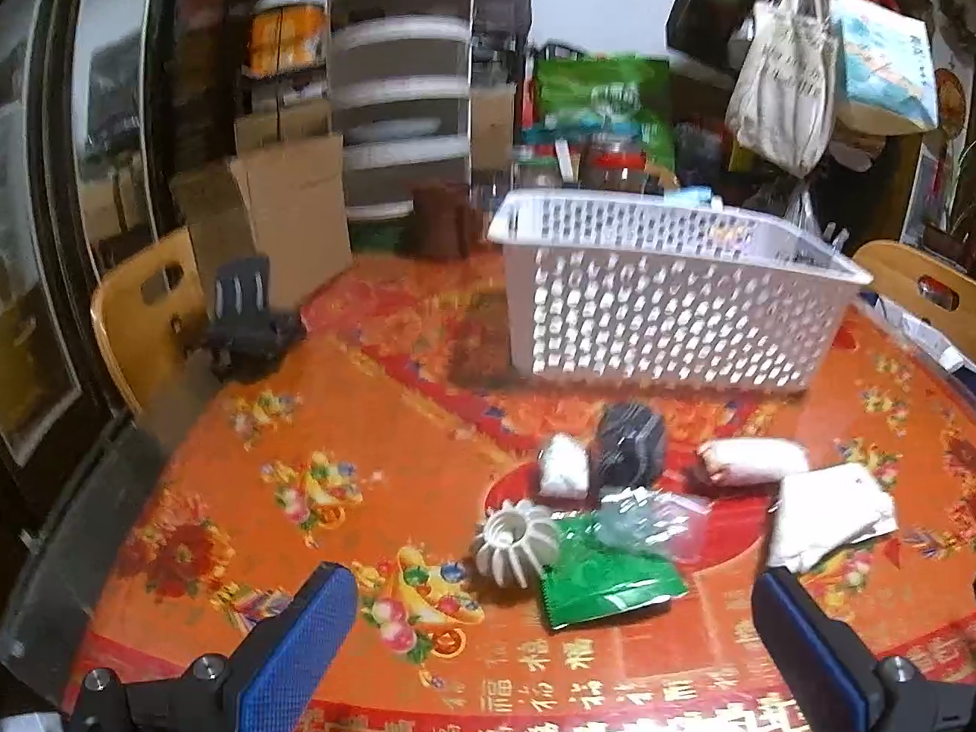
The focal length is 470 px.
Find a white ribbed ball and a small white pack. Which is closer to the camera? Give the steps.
White ribbed ball: at (517, 545), depth: about 21.0 cm
Small white pack: at (565, 464), depth: about 26.6 cm
Depths: 21.0 < 26.6
Closer to the camera: white ribbed ball
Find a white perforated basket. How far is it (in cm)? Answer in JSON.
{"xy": [665, 308], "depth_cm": 31.4}
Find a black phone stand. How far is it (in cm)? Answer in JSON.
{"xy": [245, 317], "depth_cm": 34.6}
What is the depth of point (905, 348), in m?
0.500
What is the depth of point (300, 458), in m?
0.292
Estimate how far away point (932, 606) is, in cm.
20.7
